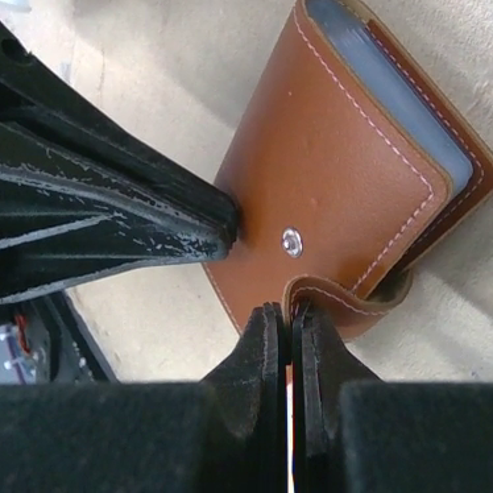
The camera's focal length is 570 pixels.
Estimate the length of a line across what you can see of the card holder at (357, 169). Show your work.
True size ≈ 6.7 cm
Opposite edges: (242, 117), (414, 262)
Apparent size = √((414 - 242)² + (262 - 117)²) = 225 px
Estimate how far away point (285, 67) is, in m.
0.153
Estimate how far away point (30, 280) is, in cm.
17.8
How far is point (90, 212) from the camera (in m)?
0.164
